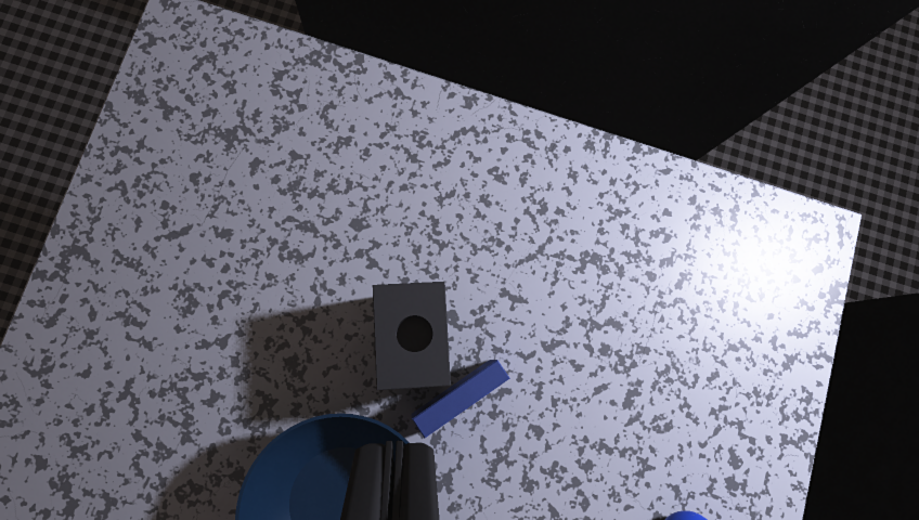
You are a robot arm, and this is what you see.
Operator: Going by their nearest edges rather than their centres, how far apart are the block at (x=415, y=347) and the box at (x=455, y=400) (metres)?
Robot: 0.005
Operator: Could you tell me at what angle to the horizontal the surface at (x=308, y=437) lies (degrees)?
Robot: 54
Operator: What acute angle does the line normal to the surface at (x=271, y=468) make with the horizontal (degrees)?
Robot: 33
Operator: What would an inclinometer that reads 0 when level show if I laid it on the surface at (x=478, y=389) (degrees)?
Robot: 0
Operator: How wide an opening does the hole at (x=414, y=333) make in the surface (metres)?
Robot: 0.023
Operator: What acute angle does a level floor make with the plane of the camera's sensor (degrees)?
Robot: 10
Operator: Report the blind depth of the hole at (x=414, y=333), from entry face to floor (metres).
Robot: 0.019
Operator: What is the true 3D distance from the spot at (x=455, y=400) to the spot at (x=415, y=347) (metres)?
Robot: 0.044
